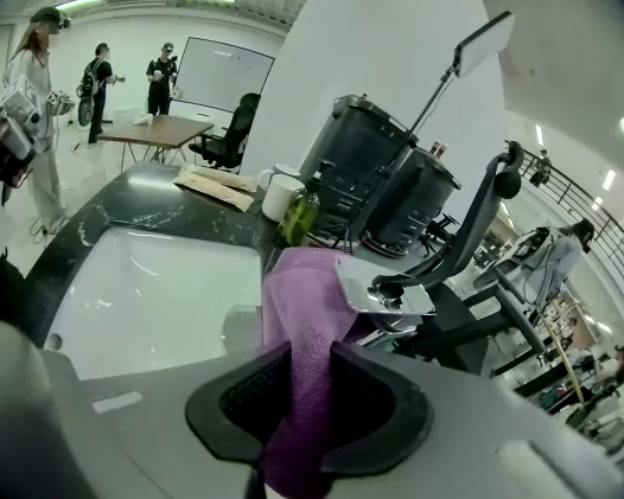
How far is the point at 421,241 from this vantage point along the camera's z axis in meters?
2.66

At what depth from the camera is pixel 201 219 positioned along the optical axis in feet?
1.06

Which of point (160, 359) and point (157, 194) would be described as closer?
point (160, 359)

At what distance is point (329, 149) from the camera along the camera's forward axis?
1.03 metres

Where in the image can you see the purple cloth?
(305, 300)

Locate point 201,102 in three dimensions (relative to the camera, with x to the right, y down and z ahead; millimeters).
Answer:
(-1496, -2013, 1803)

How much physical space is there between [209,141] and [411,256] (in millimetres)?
2769

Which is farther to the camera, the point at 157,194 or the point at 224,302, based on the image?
the point at 157,194

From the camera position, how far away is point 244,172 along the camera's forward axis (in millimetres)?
811

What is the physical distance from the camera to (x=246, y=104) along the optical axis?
4.639 feet

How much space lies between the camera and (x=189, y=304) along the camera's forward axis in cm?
21.6

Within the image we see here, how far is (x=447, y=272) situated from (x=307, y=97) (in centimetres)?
89.5

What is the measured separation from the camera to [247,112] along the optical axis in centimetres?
146.3

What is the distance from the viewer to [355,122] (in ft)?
2.93

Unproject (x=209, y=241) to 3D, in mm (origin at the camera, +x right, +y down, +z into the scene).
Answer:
(-189, -16, 304)

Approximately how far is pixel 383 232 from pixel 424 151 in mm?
834

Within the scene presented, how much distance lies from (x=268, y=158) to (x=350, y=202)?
25.09 inches

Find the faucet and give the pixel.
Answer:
[388,295]

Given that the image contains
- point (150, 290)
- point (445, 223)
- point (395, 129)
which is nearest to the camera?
point (150, 290)
